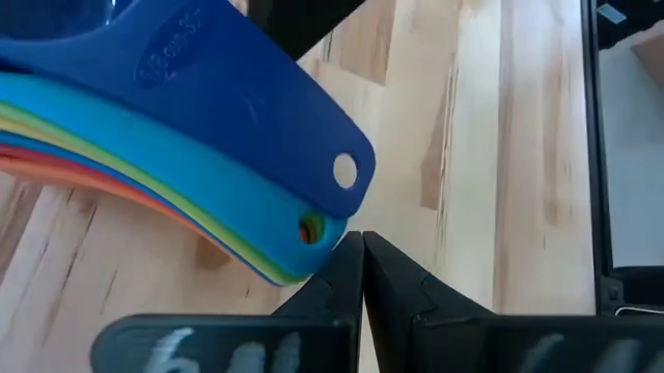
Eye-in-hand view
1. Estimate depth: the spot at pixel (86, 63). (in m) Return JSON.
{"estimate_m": 0.07}
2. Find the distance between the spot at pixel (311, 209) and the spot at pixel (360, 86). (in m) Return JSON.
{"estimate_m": 0.11}
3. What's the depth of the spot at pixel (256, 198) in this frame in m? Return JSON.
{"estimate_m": 0.09}
